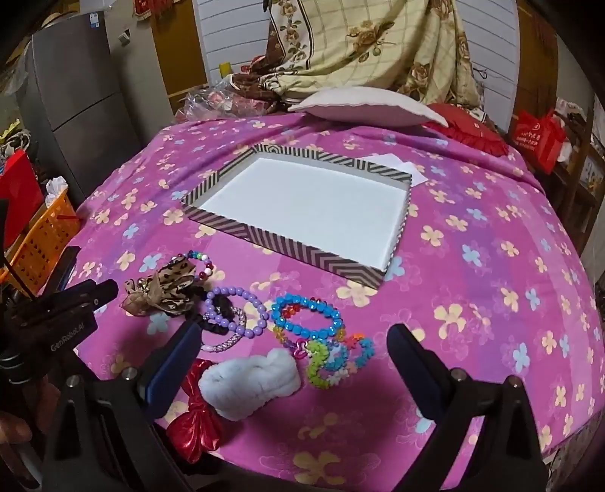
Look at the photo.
The picture puts the point at (265, 303) at a depth of 10.2 inches.
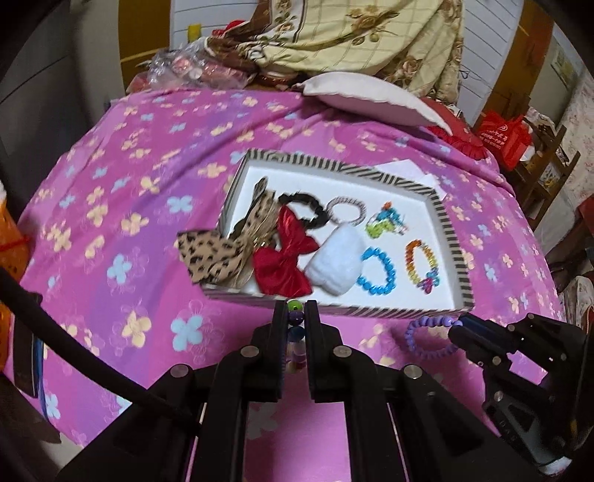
The picture puts the point at (168, 211) at a depth of 11.1 inches.
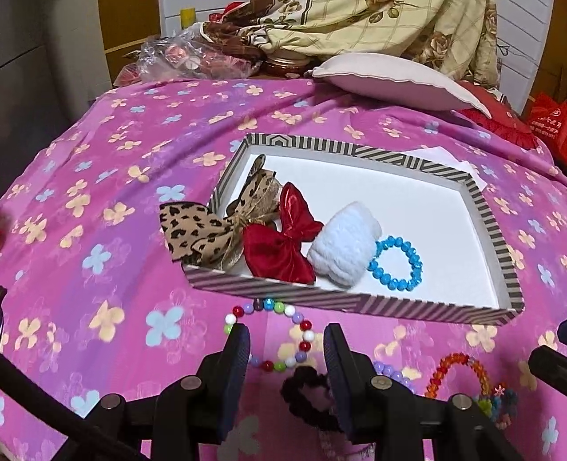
The picture puts the point at (303, 185) at a depth of 13.4 inches.
